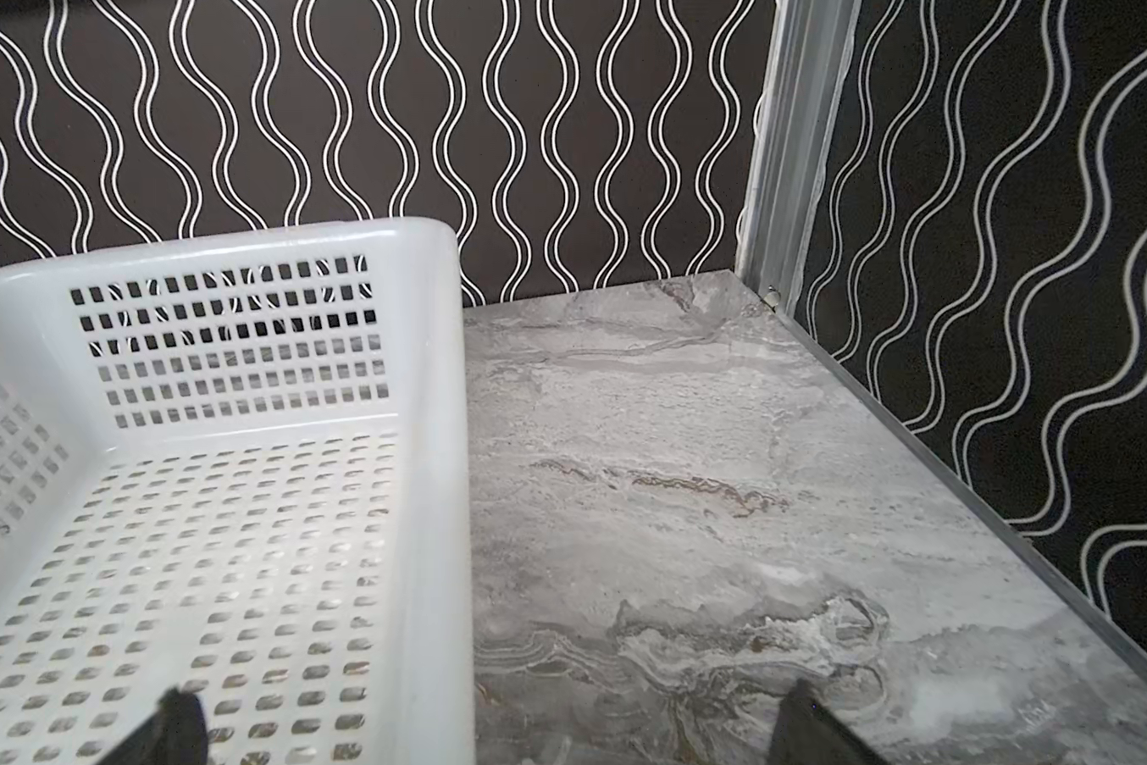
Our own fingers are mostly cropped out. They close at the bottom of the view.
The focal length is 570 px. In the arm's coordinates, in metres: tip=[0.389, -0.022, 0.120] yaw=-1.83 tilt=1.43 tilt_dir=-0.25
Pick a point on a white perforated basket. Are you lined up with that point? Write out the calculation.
White perforated basket: pixel (233, 249)
Where the gripper would land if lowered vertically: (488, 755)
Offset right in the picture ≈ -0.127 m
Offset up in the picture ≈ 0.232 m
Picture right, in the arm's axes = (cos(yaw), sin(yaw)) = (cos(-1.83), sin(-1.83)) = (-0.256, -0.967)
Picture up, in the arm's axes = (-sin(yaw), cos(yaw)) = (0.967, -0.256)
Move = offset right * picture right + offset up * picture up = -0.127 * (-0.256, -0.967) + 0.232 * (0.967, -0.256) = (0.257, 0.063) m
New position = tip + move = (0.389, -0.022) + (0.257, 0.063) = (0.646, 0.041) m
Distance to move = sqrt(0.257^2 + 0.063^2) = 0.265 m
Lined up (within 0.02 m)? 0.265 >= 0.02, so no
